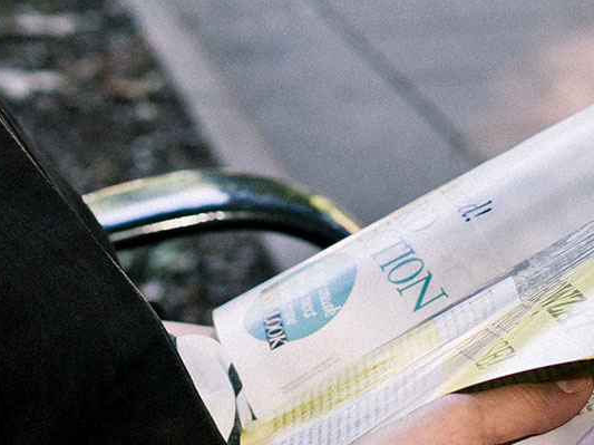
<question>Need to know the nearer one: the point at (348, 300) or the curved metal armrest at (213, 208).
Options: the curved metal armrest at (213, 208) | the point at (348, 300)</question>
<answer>the point at (348, 300)</answer>
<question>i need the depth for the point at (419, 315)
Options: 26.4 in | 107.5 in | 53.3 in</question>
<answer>26.4 in</answer>
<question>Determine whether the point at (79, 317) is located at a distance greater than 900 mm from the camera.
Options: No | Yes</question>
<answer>No</answer>
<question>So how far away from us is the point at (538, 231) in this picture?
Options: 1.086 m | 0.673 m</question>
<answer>0.673 m</answer>
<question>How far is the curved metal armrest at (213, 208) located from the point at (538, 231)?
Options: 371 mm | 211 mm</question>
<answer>211 mm</answer>
